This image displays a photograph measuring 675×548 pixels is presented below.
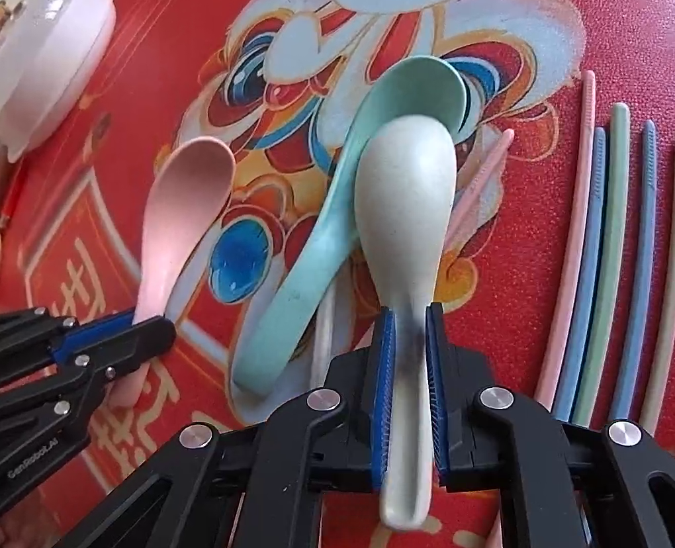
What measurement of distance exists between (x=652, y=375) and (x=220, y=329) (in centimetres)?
17.0

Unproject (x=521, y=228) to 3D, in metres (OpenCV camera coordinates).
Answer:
(0.063, -0.015, 0.131)

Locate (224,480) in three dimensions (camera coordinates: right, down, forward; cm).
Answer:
(-2.4, 4.1, 7.2)

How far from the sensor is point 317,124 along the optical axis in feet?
0.58

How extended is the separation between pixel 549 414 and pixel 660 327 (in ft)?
0.23

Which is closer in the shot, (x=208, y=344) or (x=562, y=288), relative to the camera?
(x=562, y=288)

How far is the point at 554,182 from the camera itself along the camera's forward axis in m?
0.13

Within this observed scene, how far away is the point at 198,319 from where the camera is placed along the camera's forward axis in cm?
18.5

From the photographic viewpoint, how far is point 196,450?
70 mm

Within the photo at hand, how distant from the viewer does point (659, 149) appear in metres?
0.11

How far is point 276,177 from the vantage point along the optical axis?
0.18 metres

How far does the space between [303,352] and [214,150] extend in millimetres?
95

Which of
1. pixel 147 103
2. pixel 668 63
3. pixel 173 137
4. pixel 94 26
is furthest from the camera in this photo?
pixel 94 26

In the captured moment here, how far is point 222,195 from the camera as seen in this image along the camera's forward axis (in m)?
0.19

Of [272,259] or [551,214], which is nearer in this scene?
[551,214]

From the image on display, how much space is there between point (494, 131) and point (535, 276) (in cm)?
5.9

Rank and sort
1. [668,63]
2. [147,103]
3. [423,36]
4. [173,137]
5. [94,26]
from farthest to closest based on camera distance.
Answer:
[94,26] → [147,103] → [173,137] → [423,36] → [668,63]

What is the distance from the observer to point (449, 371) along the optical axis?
0.289ft

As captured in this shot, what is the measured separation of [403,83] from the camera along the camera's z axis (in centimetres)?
13.4

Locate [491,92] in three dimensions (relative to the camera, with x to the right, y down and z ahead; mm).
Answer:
(61, -73, 145)

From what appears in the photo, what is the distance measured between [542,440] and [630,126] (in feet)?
0.41

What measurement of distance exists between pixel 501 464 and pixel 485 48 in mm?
162

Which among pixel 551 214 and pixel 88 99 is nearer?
pixel 551 214
